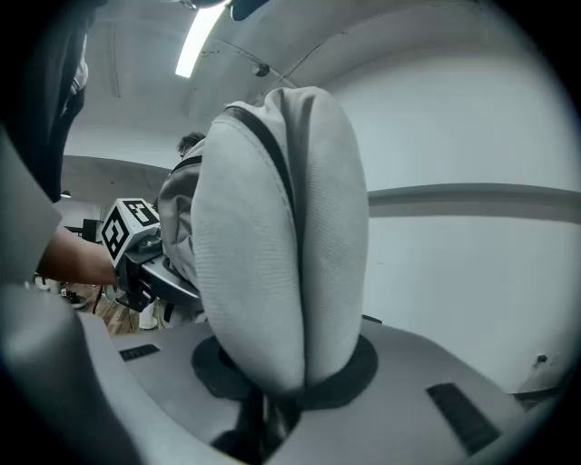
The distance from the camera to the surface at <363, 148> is eighty-six centimetres.
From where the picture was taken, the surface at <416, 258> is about seventy centimetres away.
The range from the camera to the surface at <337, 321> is six centimetres.
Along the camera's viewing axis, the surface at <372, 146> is eighty-one centimetres out.
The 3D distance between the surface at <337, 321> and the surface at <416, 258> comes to one hundred two centimetres.
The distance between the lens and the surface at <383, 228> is eighty-eight centimetres.
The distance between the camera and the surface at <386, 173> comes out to seventy-five centimetres.
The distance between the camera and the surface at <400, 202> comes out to eighty centimetres.
